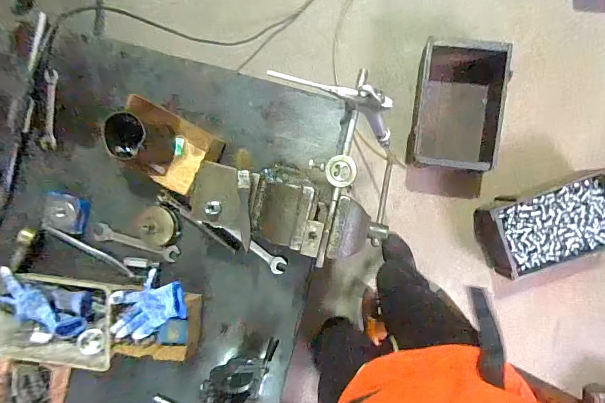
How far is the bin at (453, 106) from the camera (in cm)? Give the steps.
Edges: (468, 41), (449, 169)
True size across the line of sight: about 40.1 cm
Size in the image = sqrt((468 - 449)^2 + (169 - 41)^2) = 129 px
Focal length: about 360 px
Distance from the camera = focal length * true size / size in the image = 360 * 40.1 / 129 = 111.9 cm
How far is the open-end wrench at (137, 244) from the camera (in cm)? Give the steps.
Edges: (94, 230), (179, 256)
True size across the line of sight: about 17.6 cm
Size in the image = sqrt((179 - 94)^2 + (256 - 230)^2) = 89 px
Distance from the camera = focal length * true size / size in the image = 360 * 17.6 / 89 = 71.2 cm
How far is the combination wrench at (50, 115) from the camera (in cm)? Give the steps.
Edges: (51, 69), (49, 150)
True size across the line of sight: about 15.8 cm
Size in the image = sqrt((51 - 49)^2 + (150 - 69)^2) = 81 px
Distance from the camera = focal length * true size / size in the image = 360 * 15.8 / 81 = 70.2 cm
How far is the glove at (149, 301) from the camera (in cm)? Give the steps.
Edges: (112, 303), (185, 303)
True size across the line of sight: about 14.0 cm
Size in the image = 185 - 112 = 73 px
Distance from the camera = focal length * true size / size in the image = 360 * 14.0 / 73 = 69.0 cm
